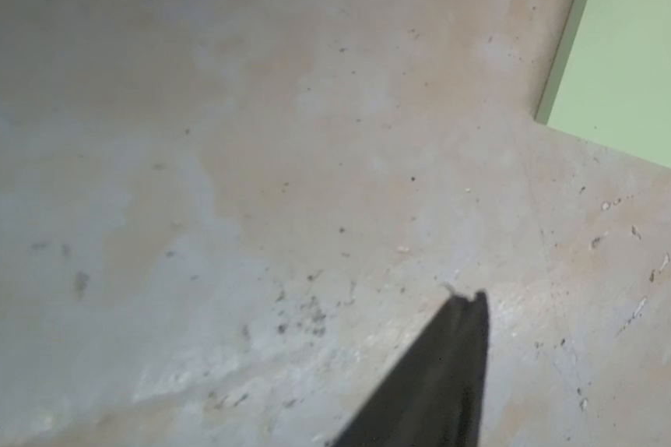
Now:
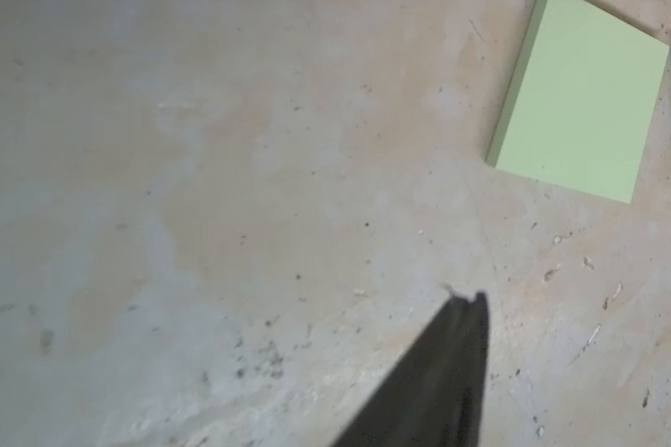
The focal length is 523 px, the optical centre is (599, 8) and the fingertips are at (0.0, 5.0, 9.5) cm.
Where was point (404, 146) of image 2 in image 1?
[452, 97]
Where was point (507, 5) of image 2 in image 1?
out of view
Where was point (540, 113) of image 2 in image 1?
[593, 69]
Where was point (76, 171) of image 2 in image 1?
[111, 104]
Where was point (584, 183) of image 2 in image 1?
[636, 147]
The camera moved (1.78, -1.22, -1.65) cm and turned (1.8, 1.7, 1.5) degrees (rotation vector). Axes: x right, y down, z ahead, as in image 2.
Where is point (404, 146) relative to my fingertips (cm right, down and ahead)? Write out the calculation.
Match in image 1: (452, 97)
Lens distortion: small
Corrected for the turn = (452, 97) rotated by (-1.8, -1.7, -1.5) degrees = (437, 119)
Shift in x = 437 − 404 = 33 px
Pixels from centre = 437 − 599 = -162 px
Depth = (focal length × move right − pixels from centre × move ahead) ÷ shift = (523 × 1.78 − (-162) × (-1.65)) ÷ 33 = (930.94 − 267.3) ÷ 33 = 663.64 ÷ 33 = 20.1 cm
Right of the camera ≈ -7.5 cm
Down from the camera ≈ 4.9 cm
Offset = (right, down, depth) − fingertips = (-7.5, 4.9, 20.1) − (0.0, 5.0, 9.5) = (-7.5, -0.1, 10.6) cm
If I closed now, would that point be between the fingertips? no
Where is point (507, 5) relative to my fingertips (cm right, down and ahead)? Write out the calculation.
Match in image 1: out of view, so can't triangulate
Depth by eye ≈ 22.7 cm
Right of the camera = (x − centre x) × depth ÷ focal length = (507 − 599) × 22.7 ÷ 523 = -4.0 cm
Down from the camera = (y − centre y) × depth ÷ focal length = (5 − 8) × 22.7 ÷ 523 = -0.1 cm
Offset = (right, down, depth) − fingertips = (-4.0, -0.1, 22.7) − (0.0, 5.0, 9.5) = (-4.0, -5.1, 13.2) cm
If I closed now, would that point be between the fingertips? no
